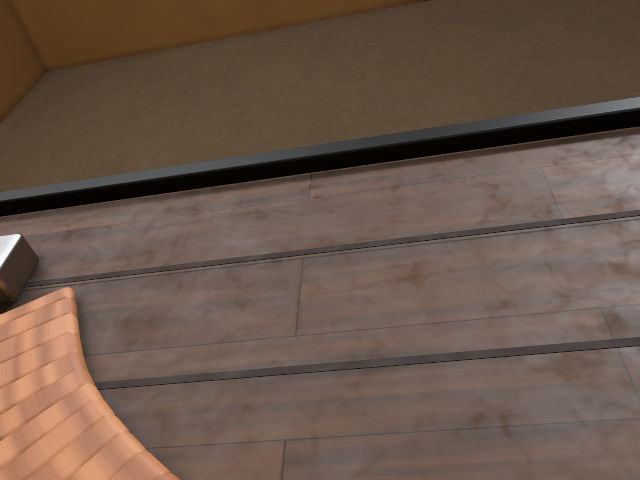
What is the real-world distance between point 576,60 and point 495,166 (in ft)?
6.728

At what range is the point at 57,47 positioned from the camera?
12.146 feet

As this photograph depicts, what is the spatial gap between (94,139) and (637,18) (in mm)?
2727

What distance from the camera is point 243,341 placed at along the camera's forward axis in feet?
2.203

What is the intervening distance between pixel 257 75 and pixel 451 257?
2.613 metres

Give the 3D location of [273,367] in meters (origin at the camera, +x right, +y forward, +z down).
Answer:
(-0.052, 0.632, 0.141)

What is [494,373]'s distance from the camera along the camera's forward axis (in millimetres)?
573

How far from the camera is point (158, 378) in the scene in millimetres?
654

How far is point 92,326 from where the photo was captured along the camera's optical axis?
29.23 inches

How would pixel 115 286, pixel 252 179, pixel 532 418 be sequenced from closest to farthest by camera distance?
pixel 532 418 → pixel 115 286 → pixel 252 179

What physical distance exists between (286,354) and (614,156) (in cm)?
52.5

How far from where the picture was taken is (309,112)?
2.674 metres

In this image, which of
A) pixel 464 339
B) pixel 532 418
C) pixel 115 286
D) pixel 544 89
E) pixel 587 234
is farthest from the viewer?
pixel 544 89

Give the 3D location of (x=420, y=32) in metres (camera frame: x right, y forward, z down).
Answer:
(0.544, 3.087, -1.124)

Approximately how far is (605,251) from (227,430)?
470 mm

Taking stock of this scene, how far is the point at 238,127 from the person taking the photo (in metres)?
2.705

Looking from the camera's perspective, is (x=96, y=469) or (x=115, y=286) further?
(x=115, y=286)

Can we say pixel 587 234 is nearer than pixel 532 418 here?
No

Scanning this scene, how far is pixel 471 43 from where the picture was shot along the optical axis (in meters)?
2.867

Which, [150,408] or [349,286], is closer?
[150,408]

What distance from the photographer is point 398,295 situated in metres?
0.676

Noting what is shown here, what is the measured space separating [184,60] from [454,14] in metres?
1.611

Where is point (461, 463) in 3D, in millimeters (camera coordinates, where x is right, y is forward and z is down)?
(127, 512, 201)
